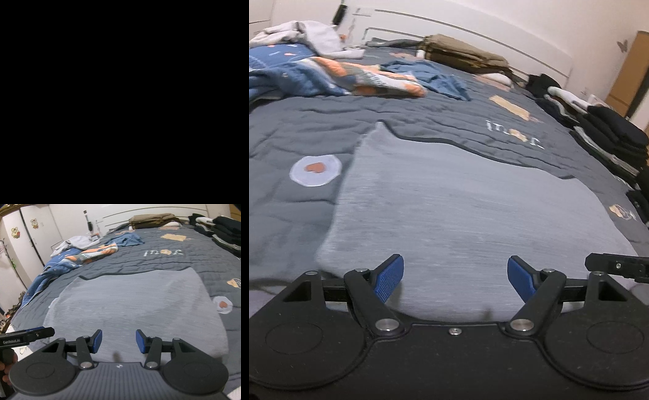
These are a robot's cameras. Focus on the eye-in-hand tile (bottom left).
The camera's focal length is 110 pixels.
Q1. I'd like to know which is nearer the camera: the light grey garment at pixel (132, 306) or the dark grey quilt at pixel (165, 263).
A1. Going with the light grey garment.

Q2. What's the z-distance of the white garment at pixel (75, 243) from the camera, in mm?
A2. It's about 1047 millimetres away.

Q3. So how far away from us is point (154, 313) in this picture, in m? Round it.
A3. Roughly 0.20 metres from the viewpoint.

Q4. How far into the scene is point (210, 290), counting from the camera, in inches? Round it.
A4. Maybe 10 inches.

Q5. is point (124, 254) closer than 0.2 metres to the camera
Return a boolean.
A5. false

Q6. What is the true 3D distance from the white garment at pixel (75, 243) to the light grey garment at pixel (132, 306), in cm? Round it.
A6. About 119 centimetres.

